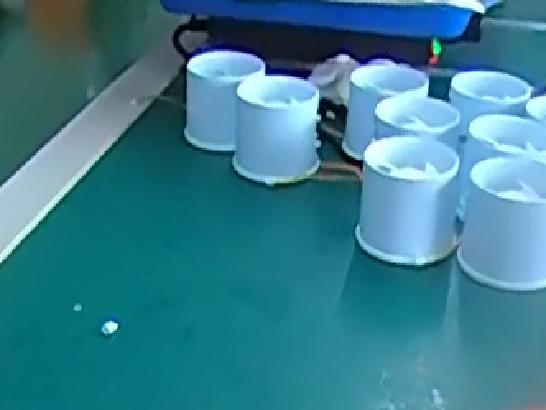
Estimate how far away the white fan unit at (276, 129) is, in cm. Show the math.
Opposite edges: (275, 74), (275, 185)
Actual size ≈ 7.2 cm
Apparent size = 185 - 74 = 111 px
Focal length ≈ 990 px
Depth = focal length * actual size / apparent size = 990 * 7.2 / 111 = 64.2 cm
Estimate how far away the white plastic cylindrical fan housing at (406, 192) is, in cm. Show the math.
Opposite edges: (406, 134), (406, 265)
Actual size ≈ 7.4 cm
Apparent size = 265 - 134 = 131 px
Depth = focal length * actual size / apparent size = 990 * 7.4 / 131 = 55.9 cm
